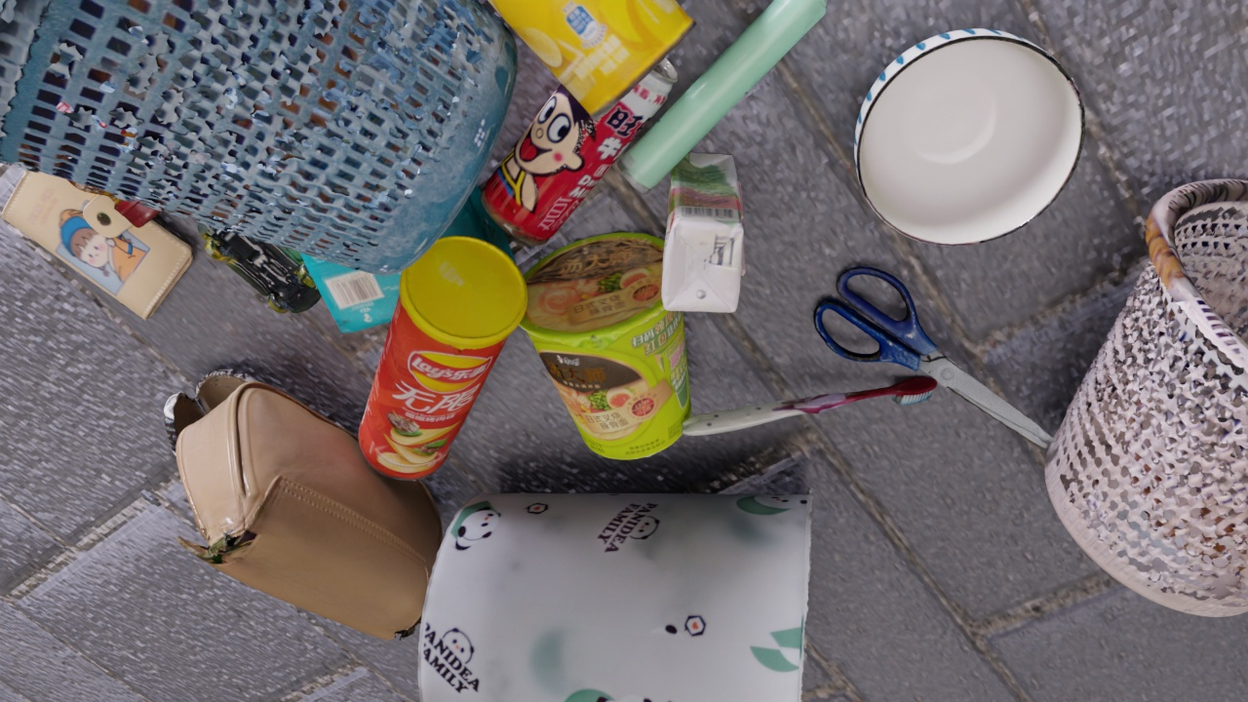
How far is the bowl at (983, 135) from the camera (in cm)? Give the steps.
Edges: (855, 135), (1081, 135)
Real size parallel to the image plane ≈ 12.7 cm
Size in pixels = 1081 - 855 = 226 px
Focal length ≈ 890 px
Depth = focal length · real size / size in pixels = 890 · 12.7 / 226 = 50.0 cm
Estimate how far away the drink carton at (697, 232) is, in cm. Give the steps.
Edges: (708, 153), (701, 311)
Real size parallel to the image plane ≈ 9.2 cm
Size in pixels = √((708 - 701)² + (311 - 153)²) = 158 px
Depth = focal length · real size / size in pixels = 890 · 9.2 / 158 = 51.8 cm
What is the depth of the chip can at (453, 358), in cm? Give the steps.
Edges: (490, 243), (370, 464)
Real size parallel to the image plane ≈ 16.4 cm
Size in pixels = √((490 - 370)² + (464 - 243)²) = 251 px
Depth = focal length · real size / size in pixels = 890 · 16.4 / 251 = 58.2 cm
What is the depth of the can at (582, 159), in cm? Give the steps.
Edges: (666, 58), (516, 238)
Real size parallel to the image plane ≈ 14.0 cm
Size in pixels = √((666 - 516)² + (238 - 58)²) = 234 px
Depth = focal length · real size / size in pixels = 890 · 14.0 / 234 = 53.2 cm
